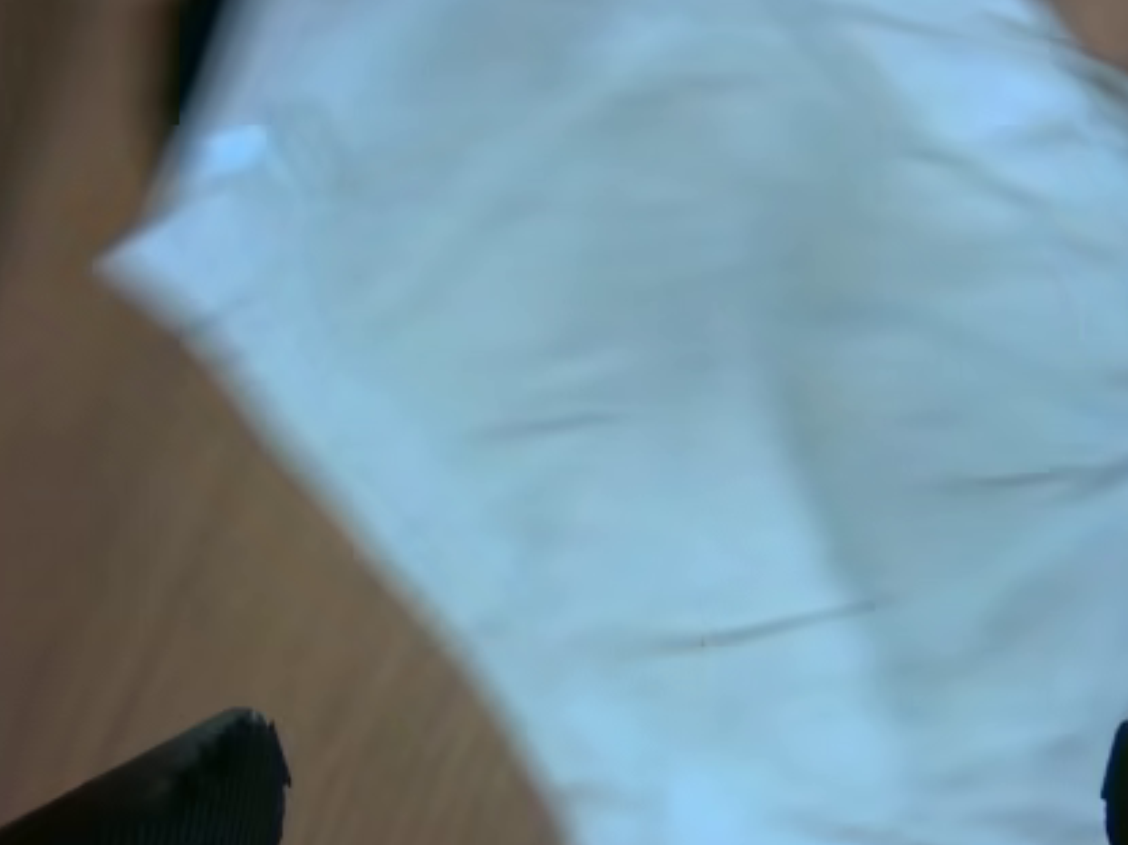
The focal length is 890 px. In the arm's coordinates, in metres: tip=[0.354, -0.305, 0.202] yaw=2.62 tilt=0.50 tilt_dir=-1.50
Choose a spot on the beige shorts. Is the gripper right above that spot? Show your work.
Beige shorts: at (865, 414)
Where the gripper would land: (859, 558)
Error right in the image: about 0.002 m
Error up in the image: about 0.039 m
Image right, in the arm's axes = (cos(yaw), sin(yaw)) = (cos(2.62), sin(2.62)) = (-0.867, 0.498)
Image up, in the arm's axes = (-sin(yaw), cos(yaw)) = (-0.498, -0.867)
Move = error right * image right + error up * image up = 0.002 * (-0.867, 0.498) + 0.039 * (-0.498, -0.867) = (-0.021, -0.033) m
Goal = tip + move = (0.354, -0.305) + (-0.021, -0.033) = (0.333, -0.338) m
Distance to move = sqrt((-0.021)^2 + (-0.033)^2) = 0.039 m
Lined up (within 0.02 m)? 0.039 >= 0.02, so no
